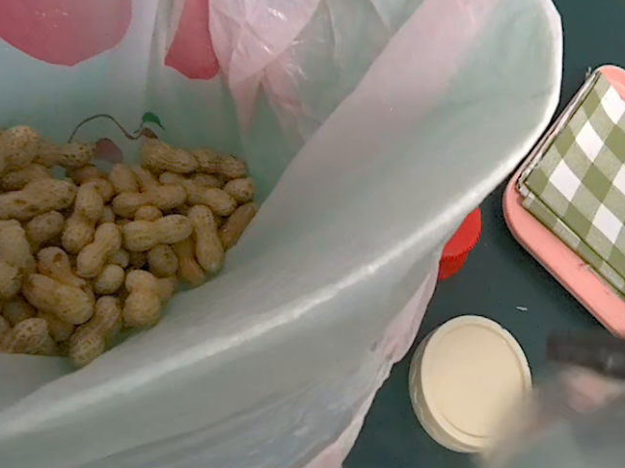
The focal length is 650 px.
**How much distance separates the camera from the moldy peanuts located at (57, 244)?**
The camera sees the moldy peanuts located at (57, 244) at a depth of 0.308 meters.

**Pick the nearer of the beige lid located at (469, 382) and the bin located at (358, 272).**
Of the beige lid located at (469, 382) and the bin located at (358, 272), the lower depth value goes to the bin.

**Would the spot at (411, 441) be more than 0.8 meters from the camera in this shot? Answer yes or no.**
No

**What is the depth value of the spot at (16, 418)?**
In this image, the depth of the spot at (16, 418) is roughly 0.115 meters.

